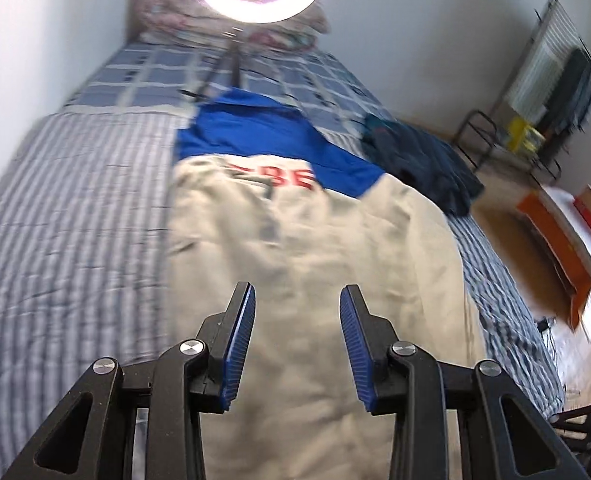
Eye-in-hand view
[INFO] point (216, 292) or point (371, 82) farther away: point (371, 82)
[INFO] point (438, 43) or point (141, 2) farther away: point (438, 43)
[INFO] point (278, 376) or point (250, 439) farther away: point (278, 376)
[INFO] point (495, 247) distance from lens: 1.202 m
